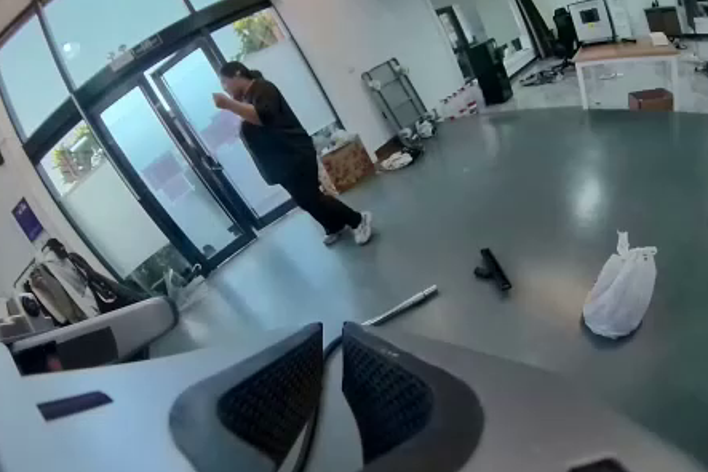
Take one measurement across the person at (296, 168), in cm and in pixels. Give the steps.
True span ≈ 146.9 cm
Edge pixels: (222, 66), (341, 231)
Span in the image = √((341 - 222)² + (231 - 66)²) = 203 px
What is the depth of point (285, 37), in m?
2.672
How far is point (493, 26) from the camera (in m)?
4.089
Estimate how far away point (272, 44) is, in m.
2.627
